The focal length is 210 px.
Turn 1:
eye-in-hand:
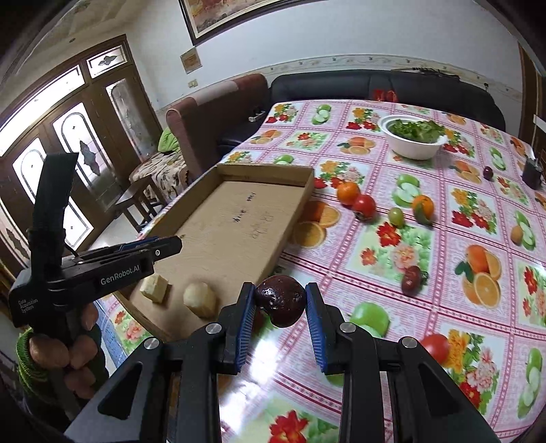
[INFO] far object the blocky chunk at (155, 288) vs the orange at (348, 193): the orange
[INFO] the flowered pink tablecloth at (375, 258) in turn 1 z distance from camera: 22 centimeters
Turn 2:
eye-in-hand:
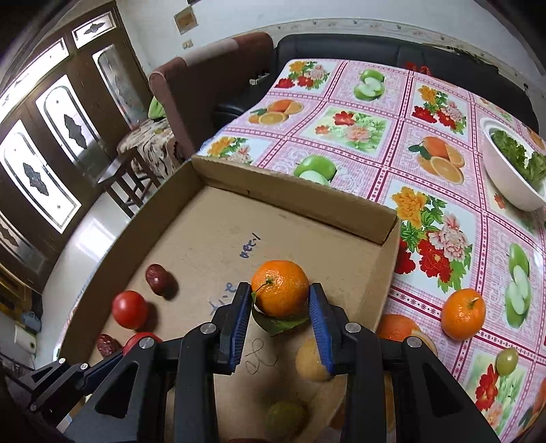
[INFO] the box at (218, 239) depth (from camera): 18 centimeters
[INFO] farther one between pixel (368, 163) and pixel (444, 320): pixel (368, 163)
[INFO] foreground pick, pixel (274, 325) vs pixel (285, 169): pixel (274, 325)
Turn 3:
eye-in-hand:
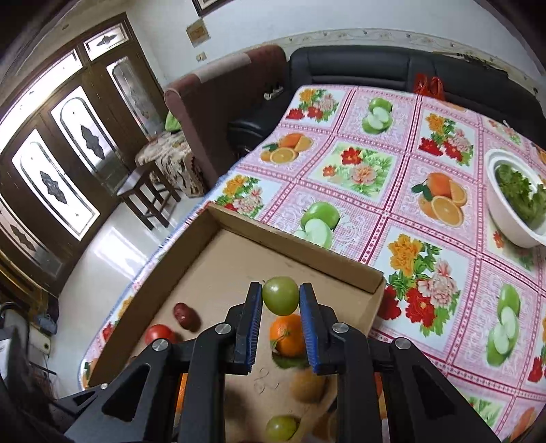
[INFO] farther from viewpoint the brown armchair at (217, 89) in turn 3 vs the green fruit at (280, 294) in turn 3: the brown armchair
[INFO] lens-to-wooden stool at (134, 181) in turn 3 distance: 130 centimeters
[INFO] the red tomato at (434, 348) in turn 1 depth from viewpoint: 12 centimeters
